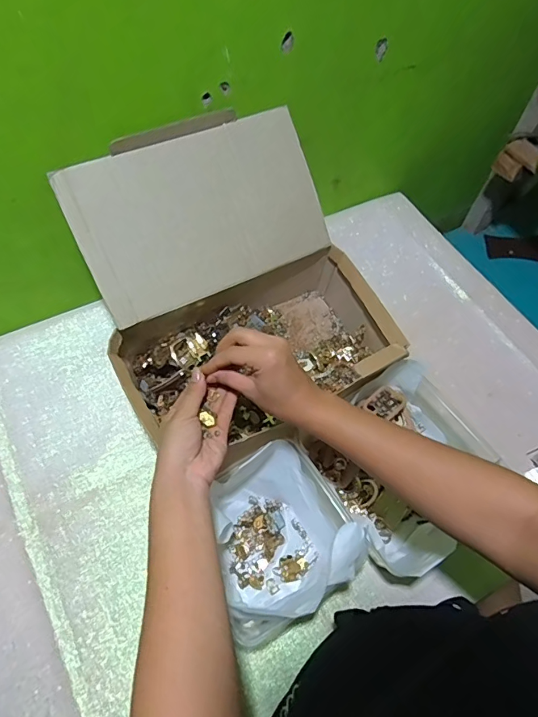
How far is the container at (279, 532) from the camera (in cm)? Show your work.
Endpoints: (231, 625), (364, 531)
Real span: about 17.9 cm
Apparent span = sqrt((364 - 231)^2 + (625 - 531)^2) = 163 px
Focal length: about 440 px
Depth = focal length * real span / apparent span = 440 * 17.9 / 163 = 48.3 cm
